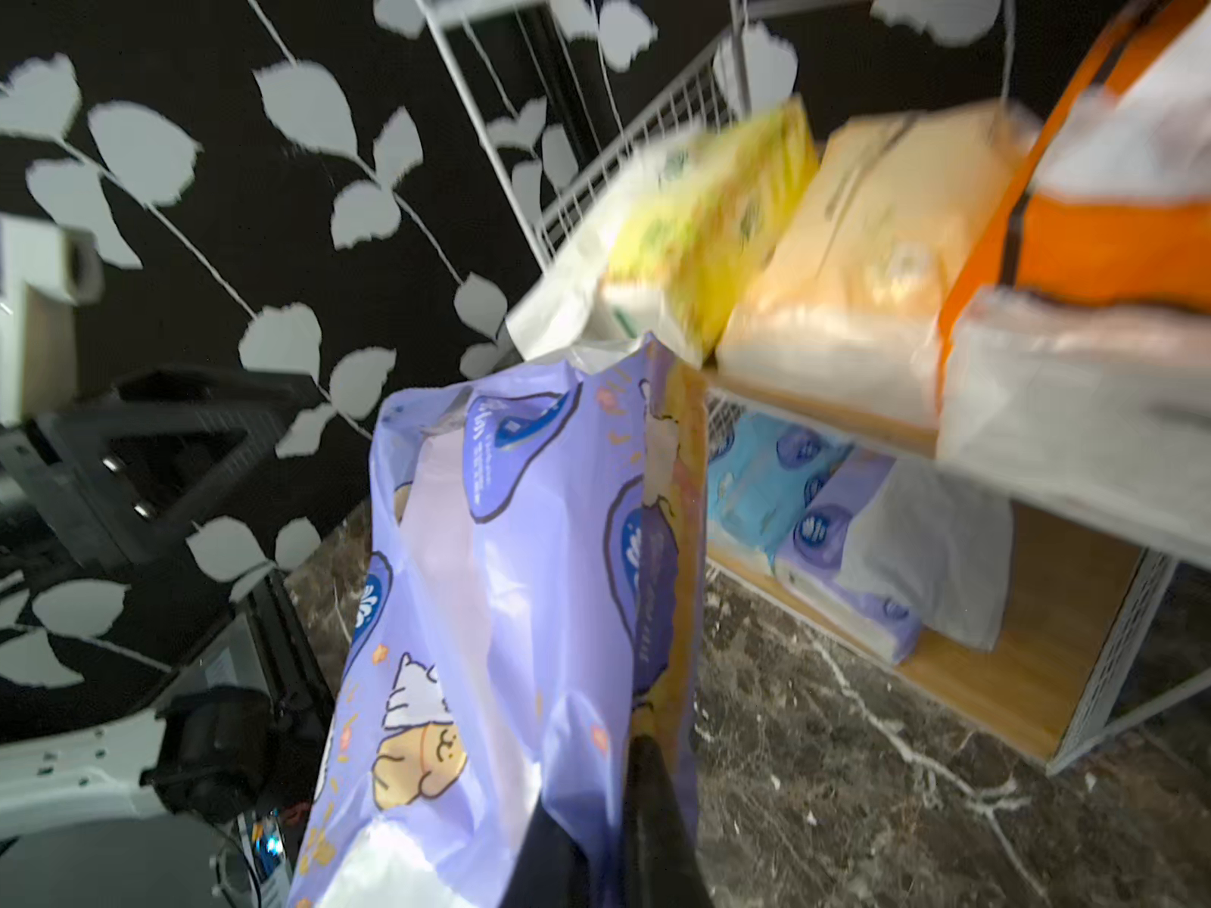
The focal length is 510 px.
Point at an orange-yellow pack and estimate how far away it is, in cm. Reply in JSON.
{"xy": [1103, 253], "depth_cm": 12.4}
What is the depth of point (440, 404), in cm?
15.3
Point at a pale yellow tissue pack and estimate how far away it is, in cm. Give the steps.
Pixel: (830, 332)
Opposite edges: (822, 399), (920, 113)
Size in the image = √((920 − 822)² + (399 − 113)²) = 302 px
True size ≈ 11.5 cm
Depth = focal length × true size ÷ size in the image = 510 × 11.5 ÷ 302 = 19.4 cm
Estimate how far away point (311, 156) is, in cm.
57.7
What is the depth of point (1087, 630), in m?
0.33
